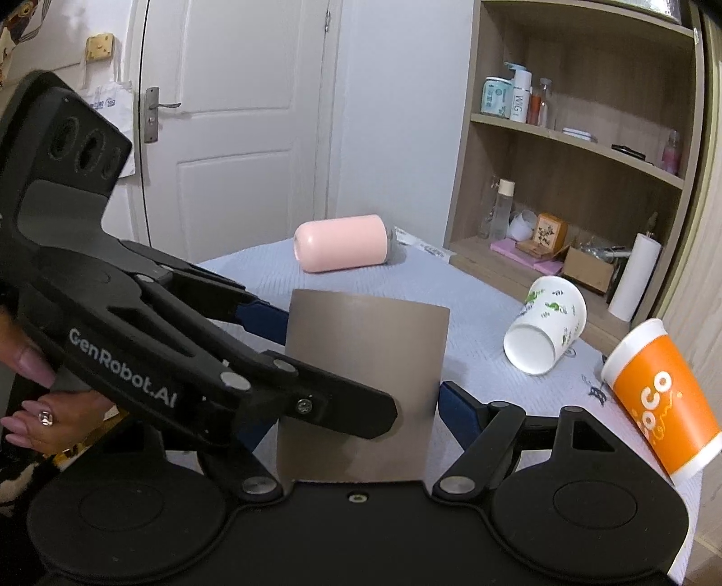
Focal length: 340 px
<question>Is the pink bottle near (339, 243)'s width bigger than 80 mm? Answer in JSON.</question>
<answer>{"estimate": false}</answer>
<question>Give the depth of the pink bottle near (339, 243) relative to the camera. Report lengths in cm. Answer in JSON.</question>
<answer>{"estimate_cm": 37.8}</answer>
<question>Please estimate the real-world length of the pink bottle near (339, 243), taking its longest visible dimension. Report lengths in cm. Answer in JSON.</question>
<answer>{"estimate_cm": 11.9}</answer>
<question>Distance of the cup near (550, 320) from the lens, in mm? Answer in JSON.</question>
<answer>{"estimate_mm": 253}</answer>
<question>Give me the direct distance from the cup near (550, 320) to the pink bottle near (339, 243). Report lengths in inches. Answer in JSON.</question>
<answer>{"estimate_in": 9.4}</answer>
